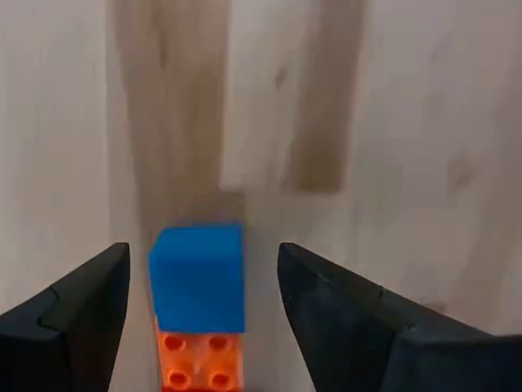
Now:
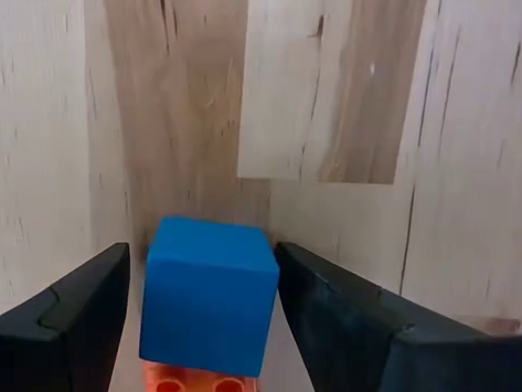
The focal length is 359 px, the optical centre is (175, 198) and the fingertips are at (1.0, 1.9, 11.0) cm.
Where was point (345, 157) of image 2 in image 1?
[303, 172]
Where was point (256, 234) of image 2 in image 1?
[233, 232]
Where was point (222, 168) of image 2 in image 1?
[208, 182]
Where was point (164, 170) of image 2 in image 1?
[165, 183]
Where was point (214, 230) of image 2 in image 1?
[201, 229]
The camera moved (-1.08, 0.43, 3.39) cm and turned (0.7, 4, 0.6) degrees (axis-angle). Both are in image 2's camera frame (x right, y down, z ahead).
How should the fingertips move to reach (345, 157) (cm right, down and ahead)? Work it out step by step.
Same point in image 1: (303, 172)
Lens distortion: small
Corrected for the turn = (303, 172) rotated by (-0.7, -4, -0.6) degrees = (275, 176)
Disparity in x = 275 - 345 = -70 px
Pixels from centre = 275 - 175 = 100 px
Depth = (focal length * move right - pixels from centre * move ahead) / disparity = (359 * (-1.08) - 100 * 3.39) / (-70) = (-387.72 - 339) / (-70) = -726.72 / (-70) = 10.4 cm
Right of the camera = (x - centre x) * depth / focal length = (345 - 175) * 10.4 / 359 = 4.9 cm
Down from the camera = (y - centre y) * depth / focal length = (157 - 198) * 10.4 / 359 = -1.2 cm
Offset = (right, down, depth) - fingertips = (4.9, -1.2, 10.4) - (1.0, 1.9, 11.0) = (3.9, -3.1, -0.6) cm
Between the fingers? no
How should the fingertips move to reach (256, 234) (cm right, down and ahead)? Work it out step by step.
Same point in image 1: (233, 232)
Lens distortion: small
Corrected for the turn = (233, 232) rotated by (-0.7, -4, -0.6) degrees = (208, 236)
Disparity in x = 208 - 256 = -48 px
Pixels from centre = 208 - 175 = 33 px
Depth = (focal length * move right - pixels from centre * move ahead) / disparity = (359 * (-1.08) - 33 * 3.39) / (-48) = (-387.72 - 111.87) / (-48) = -499.59 / (-48) = 10.4 cm
Right of the camera = (x - centre x) * depth / focal length = (256 - 175) * 10.4 / 359 = 2.3 cm
Down from the camera = (y - centre y) * depth / focal length = (234 - 198) * 10.4 / 359 = 1.0 cm
Offset = (right, down, depth) - fingertips = (2.3, 1.0, 10.4) - (1.0, 1.9, 11.0) = (1.3, -0.9, -0.6) cm
Between the fingers? yes
